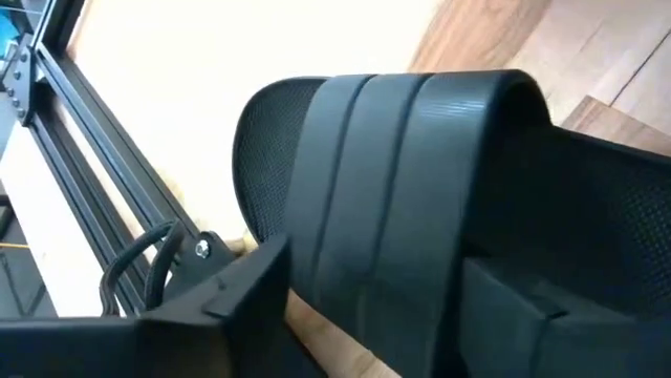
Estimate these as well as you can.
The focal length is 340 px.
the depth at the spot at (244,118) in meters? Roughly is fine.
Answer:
0.17 m
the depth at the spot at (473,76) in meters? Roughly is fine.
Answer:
0.09 m
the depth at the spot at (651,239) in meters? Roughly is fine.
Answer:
0.10 m
